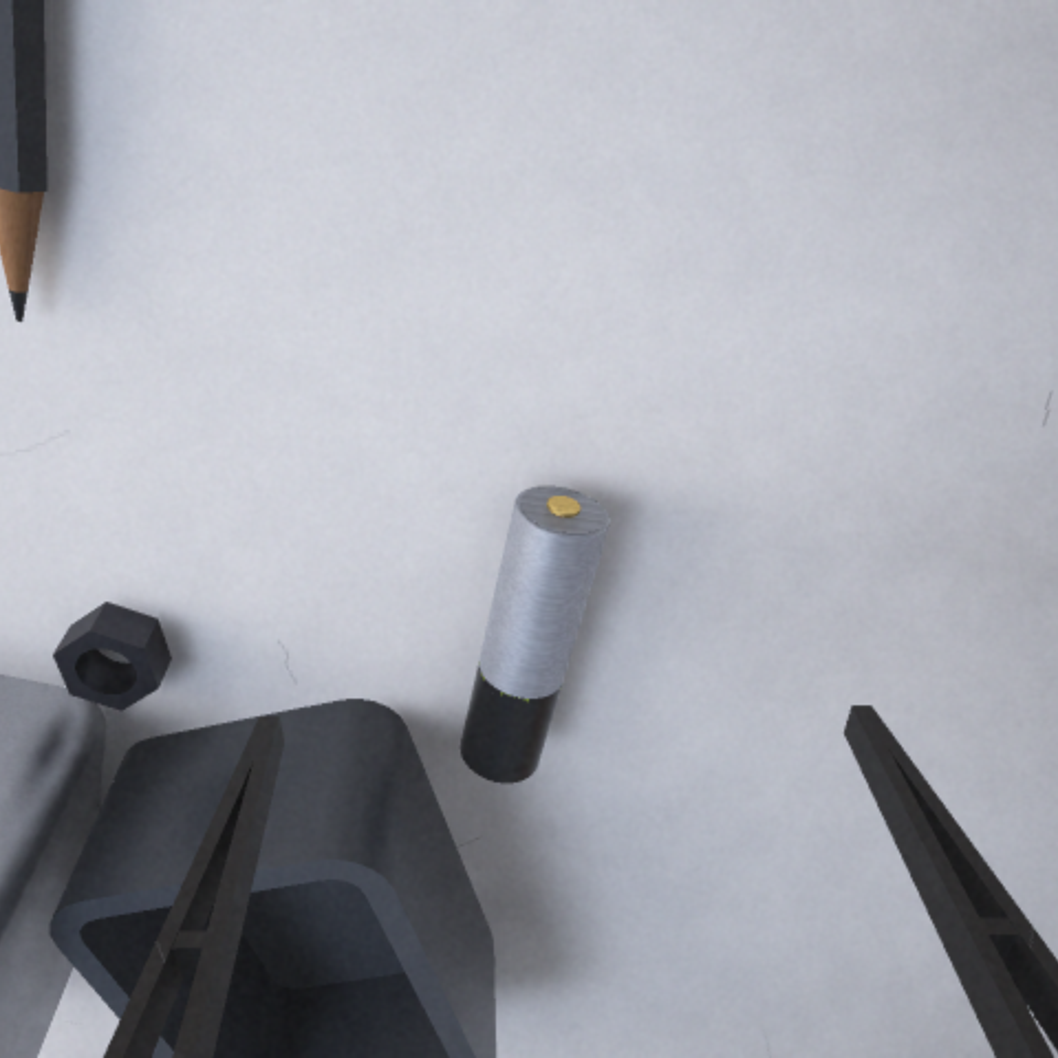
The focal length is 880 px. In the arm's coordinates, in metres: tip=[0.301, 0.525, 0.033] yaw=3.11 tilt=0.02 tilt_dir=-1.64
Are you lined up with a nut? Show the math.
Nut: pixel (111, 673)
Going straight down, the gripper lands at: (530, 458)
Gap right in the image ≈ -0.092 m
Gap up in the image ≈ -0.049 m
Image right, in the arm's axes = (cos(yaw), sin(yaw)) = (cos(3.11), sin(3.11)) = (-1.000, 0.032)
Image up, in the arm's axes = (-sin(yaw), cos(yaw)) = (-0.032, -1.000)
Move = gap right · image right + gap up · image up = -0.092 · (-1.000, 0.032) + (-0.049) · (-0.032, -1.000) = (0.094, 0.046) m
Target = tip + move = (0.301, 0.525) + (0.094, 0.046) = (0.395, 0.571) m
Length of the move = √(0.094² + 0.046²) = 0.105 m
Lined up (within 0.02 m)? 0.105 ≥ 0.02, so no
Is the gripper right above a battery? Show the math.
Battery: pixel (532, 629)
Going straight down, the gripper lands at: (530, 458)
Gap right in the image ≈ 0.000 m
Gap up in the image ≈ -0.027 m
Image right, in the arm's axes = (cos(yaw), sin(yaw)) = (cos(3.11), sin(3.11)) = (-1.000, 0.032)
Image up, in the arm's axes = (-sin(yaw), cos(yaw)) = (-0.032, -1.000)
Move = gap right · image right + gap up · image up = 0.000 · (-1.000, 0.032) + (-0.027) · (-0.032, -1.000) = (0.001, 0.027) m
Target = tip + move = (0.301, 0.525) + (0.001, 0.027) = (0.302, 0.552) m
Length of the move = √(0.001² + 0.027²) = 0.027 m
Lined up (within 0.02 m)? 0.027 ≥ 0.02, so no
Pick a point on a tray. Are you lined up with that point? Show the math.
Tray: pixel (298, 935)
Going straight down, the gripper lands at: (530, 458)
Gap right in the image ≈ -0.063 m
Gap up in the image ≈ -0.146 m
Image right, in the arm's axes = (cos(yaw), sin(yaw)) = (cos(3.11), sin(3.11)) = (-1.000, 0.032)
Image up, in the arm's axes = (-sin(yaw), cos(yaw)) = (-0.032, -1.000)
Move = gap right · image right + gap up · image up = -0.063 · (-1.000, 0.032) + (-0.146) · (-0.032, -1.000) = (0.068, 0.144) m
Target = tip + move = (0.301, 0.525) + (0.068, 0.144) = (0.369, 0.669) m
Length of the move = √(0.068² + 0.144²) = 0.159 m
Lined up (within 0.02 m)? 0.159 ≥ 0.02, so no
